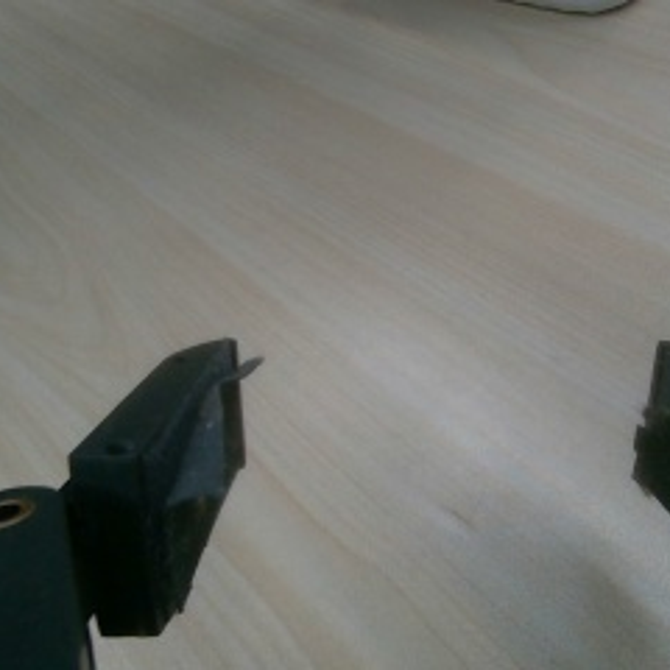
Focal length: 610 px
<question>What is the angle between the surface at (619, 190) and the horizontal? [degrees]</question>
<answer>0</answer>
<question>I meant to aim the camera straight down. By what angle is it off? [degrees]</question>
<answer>37</answer>
